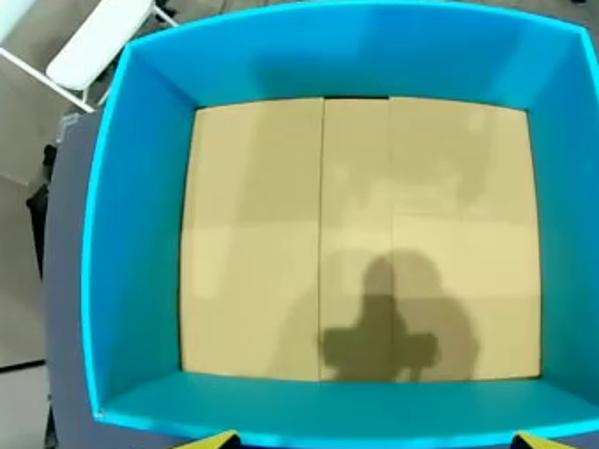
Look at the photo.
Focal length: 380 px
### If I'm looking through this camera, how far away is the point at (186,388)?
(1) 14.9 cm (2) 28.8 cm (3) 55.7 cm
2

### Estimate depth: the point at (280,195).
(1) 36.2 cm (2) 124.9 cm (3) 67.3 cm (4) 19.5 cm
1

### Is the point at (433,71) nearer to the camera than the point at (64,350), or the other way round?
(1) the point at (433,71) (2) the point at (64,350)
1

### In this picture, how far from the camera is the point at (244,41)?
(1) 18.1 cm (2) 28.9 cm
2

### Does the point at (426,410) appear deeper in the image than the point at (170,251)?
(1) No (2) Yes
1

### How far is the point at (170,251) to the point at (280,195)?
(1) 12.1 cm (2) 24.4 cm
1

